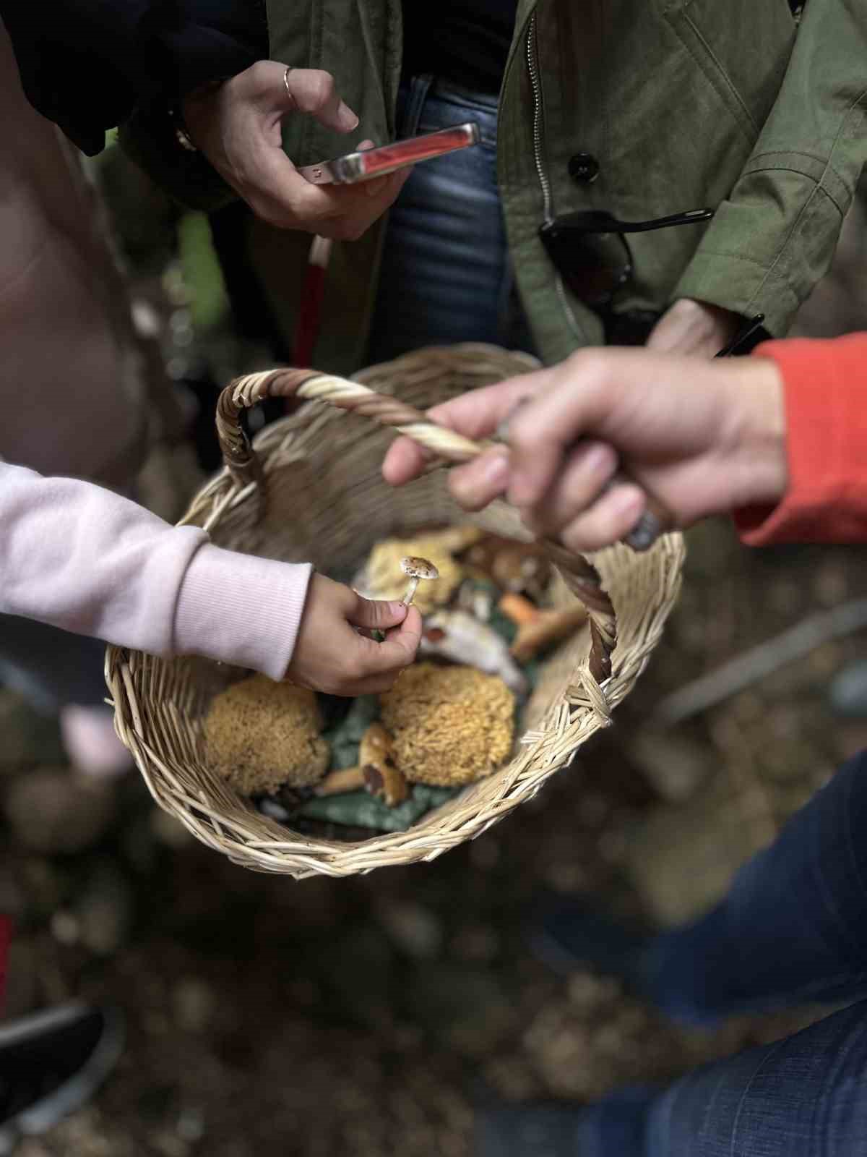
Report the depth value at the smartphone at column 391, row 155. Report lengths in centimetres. 78.9 cm
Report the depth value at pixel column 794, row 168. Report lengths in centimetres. 86.6 cm
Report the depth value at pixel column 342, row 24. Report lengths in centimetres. 81.3 cm
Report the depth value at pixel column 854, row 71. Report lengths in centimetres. 85.3 cm
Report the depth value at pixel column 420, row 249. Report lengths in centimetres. 103.8 cm
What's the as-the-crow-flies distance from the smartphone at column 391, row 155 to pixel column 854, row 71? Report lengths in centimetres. 36.5 cm
